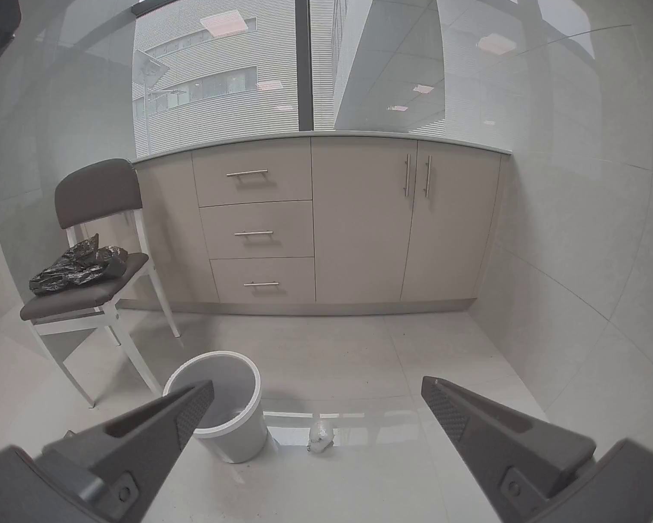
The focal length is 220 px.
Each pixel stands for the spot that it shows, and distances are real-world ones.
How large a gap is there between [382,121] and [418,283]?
34.28 inches

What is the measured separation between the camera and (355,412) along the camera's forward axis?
603mm

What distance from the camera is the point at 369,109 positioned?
1.061 metres

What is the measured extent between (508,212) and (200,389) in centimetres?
107.5

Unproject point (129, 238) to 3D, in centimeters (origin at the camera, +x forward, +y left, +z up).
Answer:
(81.8, 92.3, 11.8)

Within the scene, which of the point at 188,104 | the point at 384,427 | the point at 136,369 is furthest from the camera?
the point at 188,104

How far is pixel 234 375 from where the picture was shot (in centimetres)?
52.7

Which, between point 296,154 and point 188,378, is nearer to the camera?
point 188,378

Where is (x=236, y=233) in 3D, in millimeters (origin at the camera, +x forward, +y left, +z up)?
(834, 353, 112)

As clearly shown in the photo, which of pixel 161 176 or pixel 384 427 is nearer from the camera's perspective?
pixel 384 427

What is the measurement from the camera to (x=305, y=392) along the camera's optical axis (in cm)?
67.3

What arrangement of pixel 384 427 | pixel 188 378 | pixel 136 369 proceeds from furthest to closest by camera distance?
pixel 136 369 → pixel 384 427 → pixel 188 378

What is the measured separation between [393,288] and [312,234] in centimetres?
41.7

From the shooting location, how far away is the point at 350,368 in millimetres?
770

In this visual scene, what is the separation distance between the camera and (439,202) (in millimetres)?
794

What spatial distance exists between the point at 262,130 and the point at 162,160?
59.0 cm

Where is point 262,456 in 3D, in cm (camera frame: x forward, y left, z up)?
(46.4, 16.9, -52.8)

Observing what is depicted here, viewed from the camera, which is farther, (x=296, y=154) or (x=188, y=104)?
(x=188, y=104)

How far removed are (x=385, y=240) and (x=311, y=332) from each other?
19.89 inches

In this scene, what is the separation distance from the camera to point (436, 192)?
77.9cm

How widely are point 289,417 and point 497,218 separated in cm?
109.5

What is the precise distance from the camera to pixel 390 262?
89.3 centimetres

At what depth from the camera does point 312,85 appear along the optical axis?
97.8 centimetres
